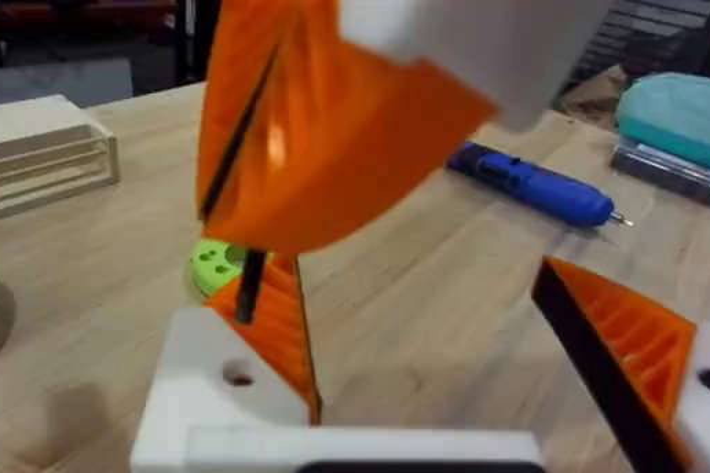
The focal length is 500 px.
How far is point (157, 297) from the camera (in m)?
0.390
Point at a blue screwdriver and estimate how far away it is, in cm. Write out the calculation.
Position in the image: (556, 194)
Edges: (534, 207), (548, 171)
Apparent span = √((548 − 534)² + (207 − 171)²) = 39 px
Physical span ≈ 4.3 cm
Distance = focal length × physical span / apparent span = 500 × 4.3 / 39 = 55.1 cm
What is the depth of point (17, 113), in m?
0.486
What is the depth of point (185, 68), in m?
2.857
